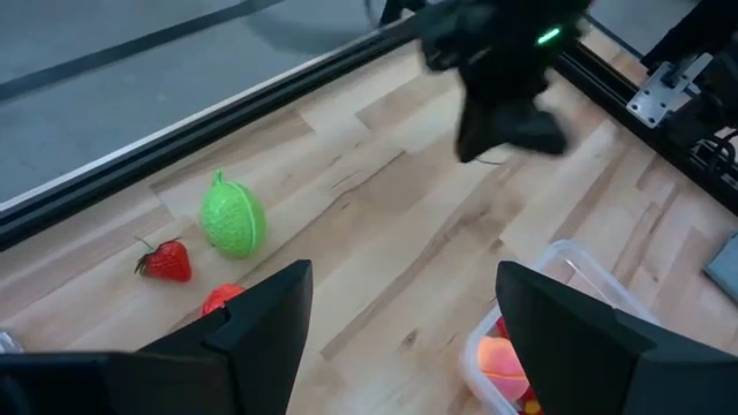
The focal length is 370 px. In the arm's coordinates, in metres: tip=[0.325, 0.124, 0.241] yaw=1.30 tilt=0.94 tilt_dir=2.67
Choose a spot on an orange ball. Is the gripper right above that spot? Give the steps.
Orange ball: pixel (501, 367)
Where the gripper would land: (310, 385)
Gap right in the image ~ 0.144 m
Gap up in the image ~ 0.012 m
Image right, in the arm's axes = (cos(yaw), sin(yaw)) = (cos(1.30), sin(1.30)) = (0.267, 0.964)
Image up, in the arm's axes = (-sin(yaw), cos(yaw)) = (-0.964, 0.267)
Move = gap right * image right + gap up * image up = 0.144 * (0.267, 0.964) + 0.012 * (-0.964, 0.267) = (0.027, 0.142) m
Goal = tip + move = (0.325, 0.124) + (0.027, 0.142) = (0.352, 0.266) m
Distance to move = sqrt(0.027**2 + 0.142**2) = 0.145 m
Lined up (within 0.02 m)? 0.145 >= 0.02, so no
